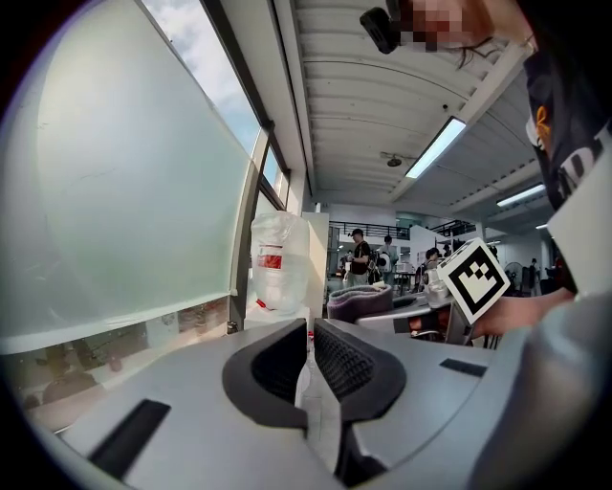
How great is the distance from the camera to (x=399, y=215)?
3491 mm

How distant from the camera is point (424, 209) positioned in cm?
298.3

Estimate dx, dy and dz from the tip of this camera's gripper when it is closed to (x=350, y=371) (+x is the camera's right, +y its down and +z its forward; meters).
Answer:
(0.016, 0.016, -0.046)

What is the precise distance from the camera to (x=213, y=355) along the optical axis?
2.06 inches

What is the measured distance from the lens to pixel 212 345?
6.1 centimetres

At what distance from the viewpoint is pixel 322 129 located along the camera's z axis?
164.3 centimetres

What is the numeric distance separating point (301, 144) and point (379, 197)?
224.7 cm

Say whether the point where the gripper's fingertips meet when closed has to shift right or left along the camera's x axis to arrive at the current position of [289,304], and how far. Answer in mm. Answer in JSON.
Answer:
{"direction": "left", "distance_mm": 92}

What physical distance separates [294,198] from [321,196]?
1300mm

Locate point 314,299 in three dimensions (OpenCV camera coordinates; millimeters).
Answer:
(86, 728, 1948)

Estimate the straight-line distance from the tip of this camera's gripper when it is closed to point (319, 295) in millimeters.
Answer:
1944

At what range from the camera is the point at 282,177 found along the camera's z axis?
2156 mm

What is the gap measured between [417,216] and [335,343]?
14.690ft

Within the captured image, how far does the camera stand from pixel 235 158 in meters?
0.987

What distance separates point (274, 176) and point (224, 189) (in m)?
1.236

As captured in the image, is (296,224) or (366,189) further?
(366,189)

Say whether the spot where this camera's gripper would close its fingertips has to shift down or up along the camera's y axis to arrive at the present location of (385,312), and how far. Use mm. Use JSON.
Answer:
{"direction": "down", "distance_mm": 33}

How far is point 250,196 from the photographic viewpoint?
116.8cm

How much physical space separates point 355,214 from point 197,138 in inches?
135.70

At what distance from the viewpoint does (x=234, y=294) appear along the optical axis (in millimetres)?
1061

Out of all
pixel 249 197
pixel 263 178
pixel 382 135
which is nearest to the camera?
pixel 249 197

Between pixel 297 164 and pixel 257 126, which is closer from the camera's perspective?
pixel 257 126

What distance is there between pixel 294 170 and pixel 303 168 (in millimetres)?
161

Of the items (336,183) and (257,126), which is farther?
(336,183)

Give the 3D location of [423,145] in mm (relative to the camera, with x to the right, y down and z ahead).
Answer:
(1652, -1453, 1490)

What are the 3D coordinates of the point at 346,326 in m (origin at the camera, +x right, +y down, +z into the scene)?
(0.027, 0.056, 0.091)

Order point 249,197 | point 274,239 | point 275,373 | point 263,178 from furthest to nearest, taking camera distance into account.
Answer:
point 263,178 → point 249,197 → point 274,239 → point 275,373
